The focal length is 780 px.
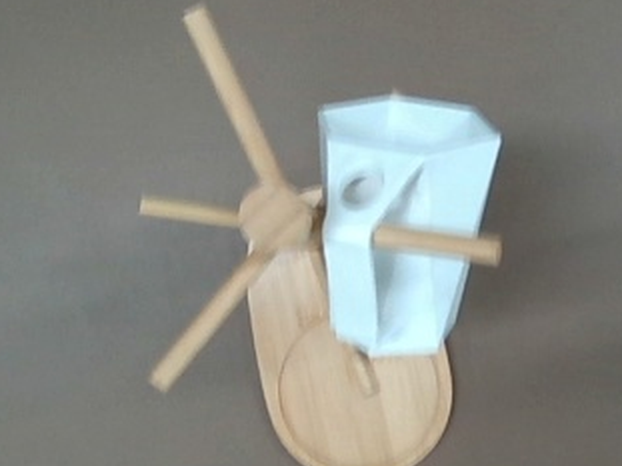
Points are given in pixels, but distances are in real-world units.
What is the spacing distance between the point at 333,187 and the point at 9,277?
0.367m

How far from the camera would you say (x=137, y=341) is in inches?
23.25

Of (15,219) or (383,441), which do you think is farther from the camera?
(15,219)

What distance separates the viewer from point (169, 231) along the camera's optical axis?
589 millimetres

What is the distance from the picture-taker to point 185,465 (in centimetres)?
58.6

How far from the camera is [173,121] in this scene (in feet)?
1.937

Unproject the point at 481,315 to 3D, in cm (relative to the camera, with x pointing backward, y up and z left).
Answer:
(-56.5, -6.1, -12.7)

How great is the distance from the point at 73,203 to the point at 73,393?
5.58 inches

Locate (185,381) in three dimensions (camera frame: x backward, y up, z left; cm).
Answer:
(-58.7, -11.1, 9.3)

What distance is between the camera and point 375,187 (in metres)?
0.322

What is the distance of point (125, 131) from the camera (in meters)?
0.594

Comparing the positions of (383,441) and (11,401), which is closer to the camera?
(383,441)

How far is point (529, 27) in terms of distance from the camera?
1.854ft

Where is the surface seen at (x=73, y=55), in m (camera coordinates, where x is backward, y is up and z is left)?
(-0.598, 0.128, 0.171)

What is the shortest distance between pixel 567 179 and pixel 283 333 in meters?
0.237

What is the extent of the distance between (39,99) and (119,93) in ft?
0.193

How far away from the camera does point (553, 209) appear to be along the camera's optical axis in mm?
561

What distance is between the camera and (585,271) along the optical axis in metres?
0.558

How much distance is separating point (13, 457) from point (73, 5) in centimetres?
33.8

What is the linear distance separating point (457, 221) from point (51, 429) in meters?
0.396
